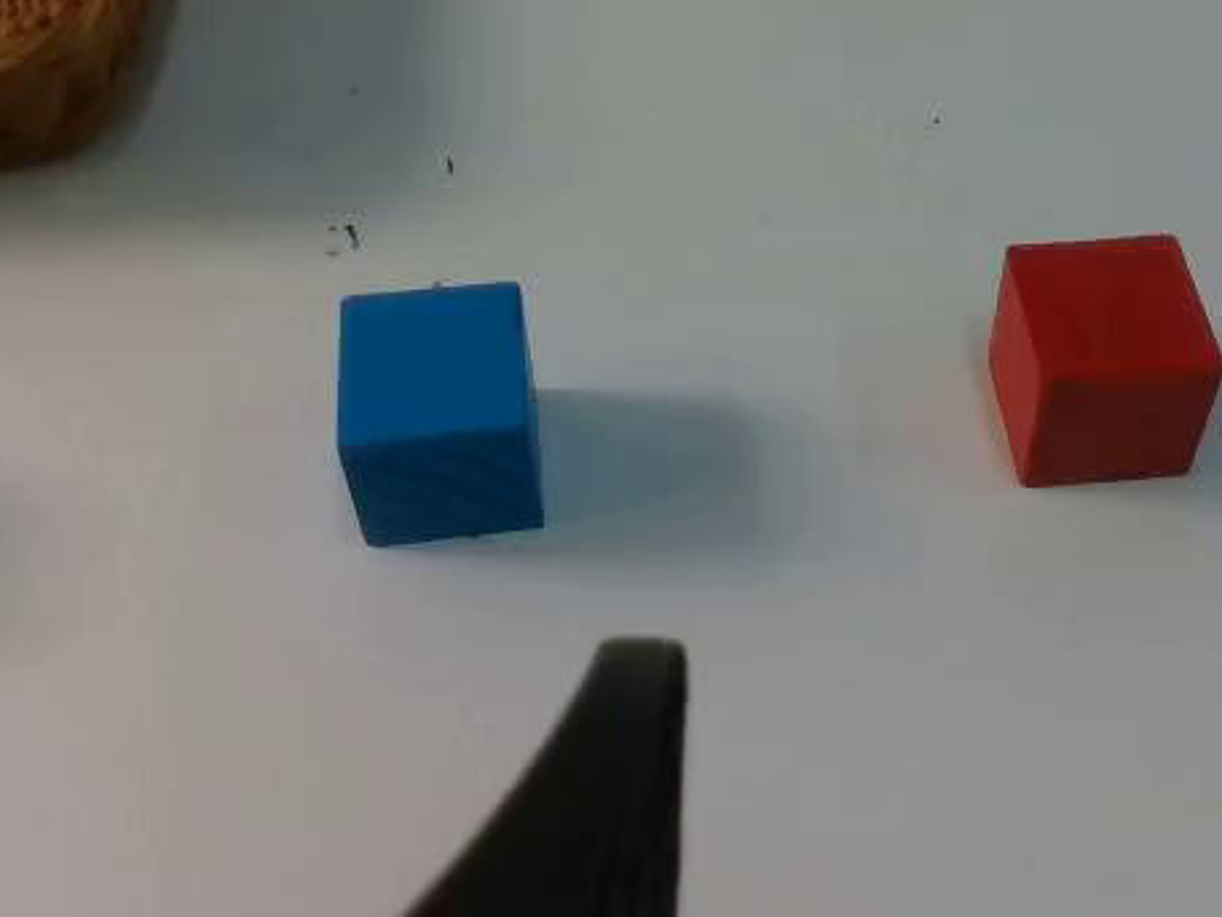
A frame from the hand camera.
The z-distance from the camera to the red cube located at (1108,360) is 431 millimetres.
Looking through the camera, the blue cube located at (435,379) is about 429 millimetres away.
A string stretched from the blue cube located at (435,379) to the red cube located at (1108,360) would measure 177 millimetres.
